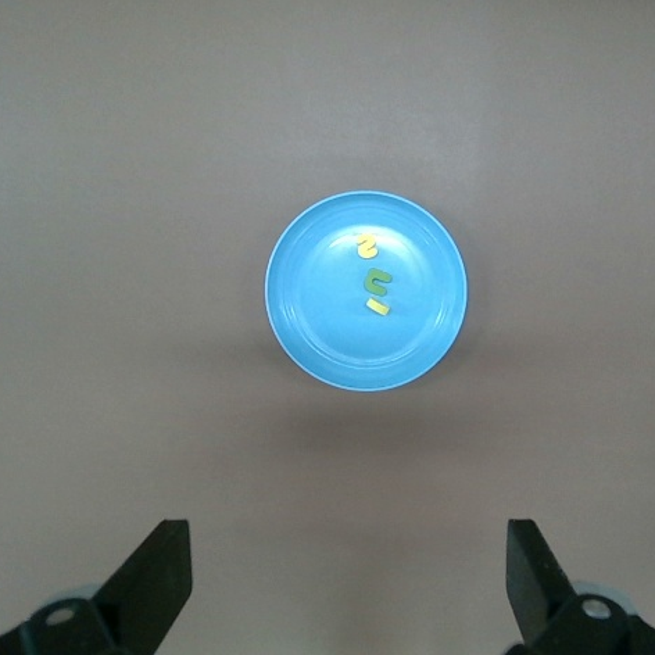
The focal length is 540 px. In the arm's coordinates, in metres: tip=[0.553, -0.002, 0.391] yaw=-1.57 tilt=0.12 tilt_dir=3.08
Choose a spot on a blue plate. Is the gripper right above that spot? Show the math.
Blue plate: pixel (367, 274)
Where the gripper would land: (377, 311)
Gap right in the picture ≈ -0.010 m
Gap up in the picture ≈ 0.038 m
Picture right, in the arm's axes = (cos(yaw), sin(yaw)) = (cos(-1.57), sin(-1.57)) = (0.001, -1.000)
Picture up, in the arm's axes = (-sin(yaw), cos(yaw)) = (1.000, 0.001)
Move = gap right × picture right + gap up × picture up = -0.010 × (0.001, -1.000) + 0.038 × (1.000, 0.001) = (0.038, 0.010) m
New position = tip + move = (0.553, -0.002) + (0.038, 0.010) = (0.591, 0.008) m
Length of the move = √(0.038² + 0.010²) = 0.039 m
Lined up (within 0.02 m)? 0.039 ≥ 0.02, so no
